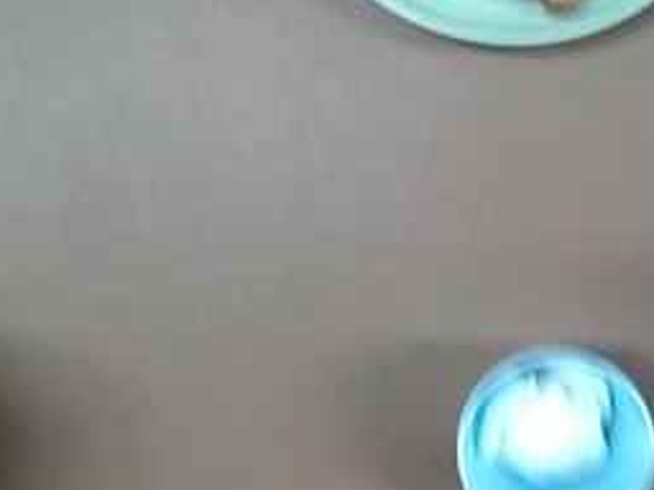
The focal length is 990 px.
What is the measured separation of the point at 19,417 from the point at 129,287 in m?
0.08

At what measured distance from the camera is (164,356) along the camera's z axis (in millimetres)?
473

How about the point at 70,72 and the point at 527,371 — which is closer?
the point at 527,371

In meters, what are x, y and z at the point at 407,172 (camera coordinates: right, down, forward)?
(0.037, -0.032, 0.450)

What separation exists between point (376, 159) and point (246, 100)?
0.205 ft

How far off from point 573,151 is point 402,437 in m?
0.15

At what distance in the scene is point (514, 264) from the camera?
0.45m

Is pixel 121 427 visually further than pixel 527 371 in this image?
Yes

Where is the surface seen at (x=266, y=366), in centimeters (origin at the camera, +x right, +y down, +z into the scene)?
(-2.7, 5.7, 46.6)

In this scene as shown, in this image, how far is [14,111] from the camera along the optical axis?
1.563 ft

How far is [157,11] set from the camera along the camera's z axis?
0.46m

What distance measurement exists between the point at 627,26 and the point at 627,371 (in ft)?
0.50

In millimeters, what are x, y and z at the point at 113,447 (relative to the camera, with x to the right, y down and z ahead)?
(-100, 97, 480)

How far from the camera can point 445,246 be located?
0.45 m

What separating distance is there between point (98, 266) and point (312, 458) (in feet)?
0.43

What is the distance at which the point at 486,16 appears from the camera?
0.43 metres

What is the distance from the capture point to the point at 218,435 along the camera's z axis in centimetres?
47.2

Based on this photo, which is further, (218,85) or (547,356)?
(218,85)

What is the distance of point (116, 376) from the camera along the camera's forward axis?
0.48 meters

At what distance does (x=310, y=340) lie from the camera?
0.46m

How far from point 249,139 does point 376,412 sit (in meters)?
0.14
